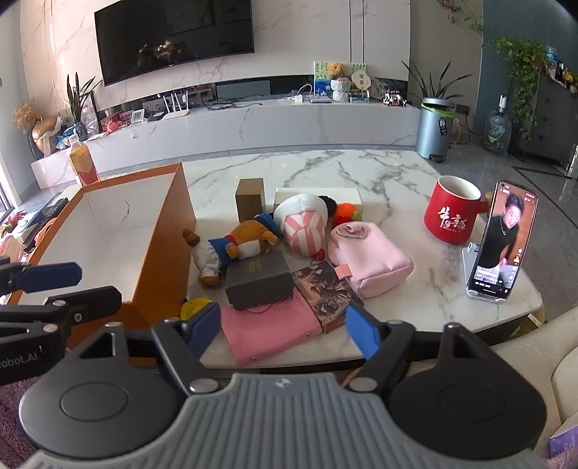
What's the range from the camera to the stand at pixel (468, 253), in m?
About 0.37 m.
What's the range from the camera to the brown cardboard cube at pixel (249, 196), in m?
About 0.43 m.
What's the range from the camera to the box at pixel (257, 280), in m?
About 0.29 m.
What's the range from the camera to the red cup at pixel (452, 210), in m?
About 0.36 m.
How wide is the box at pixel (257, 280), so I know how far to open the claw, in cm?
About 7 cm.
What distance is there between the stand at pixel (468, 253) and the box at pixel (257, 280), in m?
About 0.34 m.
